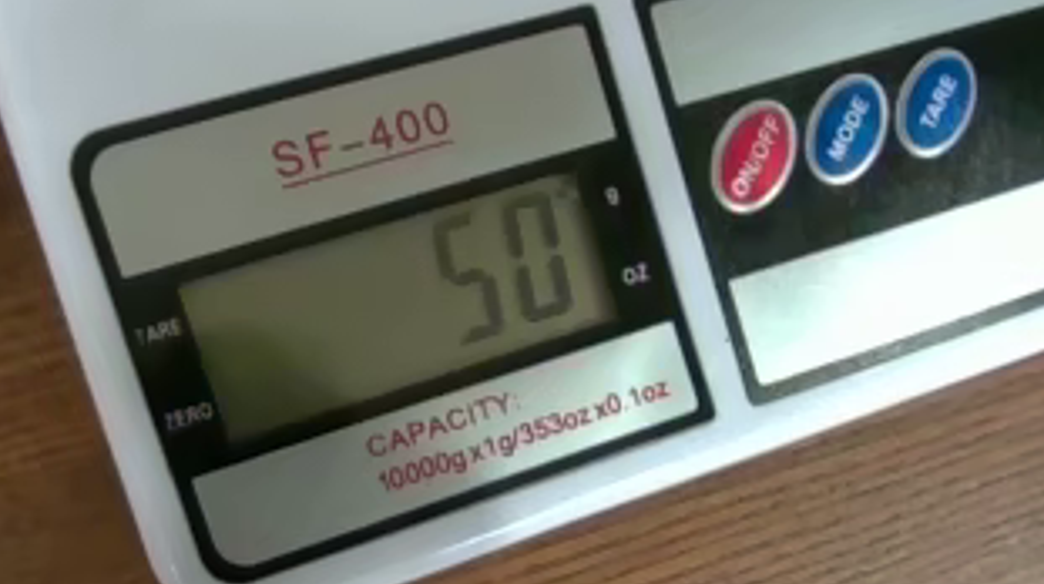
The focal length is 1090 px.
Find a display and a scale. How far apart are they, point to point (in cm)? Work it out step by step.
Display: pixel (397, 303), depth: about 13.6 cm
Scale: pixel (572, 169), depth: about 14.0 cm
Difference across the image: about 2.8 cm
Depth difference = 14.0 - 13.6 = 0.4 cm
Straight-line distance = sqrt(difference across the image^2 + depth difference^2) = sqrt(2.8^2 + 0.4^2) = 2.8 cm
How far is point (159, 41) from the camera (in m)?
0.129
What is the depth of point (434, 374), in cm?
13.7
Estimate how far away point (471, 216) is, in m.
0.137
